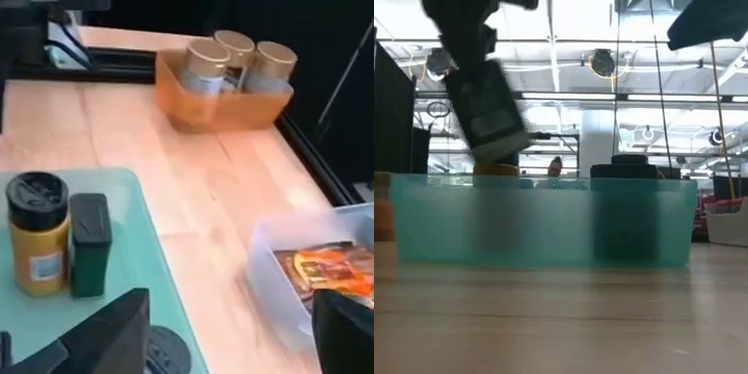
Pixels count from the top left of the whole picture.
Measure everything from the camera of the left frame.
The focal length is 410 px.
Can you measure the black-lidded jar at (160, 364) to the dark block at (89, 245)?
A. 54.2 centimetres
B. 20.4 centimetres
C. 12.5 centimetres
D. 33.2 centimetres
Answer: C. 12.5 centimetres
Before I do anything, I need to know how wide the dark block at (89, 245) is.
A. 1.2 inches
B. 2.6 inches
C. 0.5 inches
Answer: A. 1.2 inches
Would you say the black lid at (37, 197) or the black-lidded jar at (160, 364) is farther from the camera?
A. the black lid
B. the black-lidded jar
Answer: A. the black lid
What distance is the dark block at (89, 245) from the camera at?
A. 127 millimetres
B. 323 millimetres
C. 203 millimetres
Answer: B. 323 millimetres
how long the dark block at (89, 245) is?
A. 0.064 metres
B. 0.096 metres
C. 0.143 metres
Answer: B. 0.096 metres
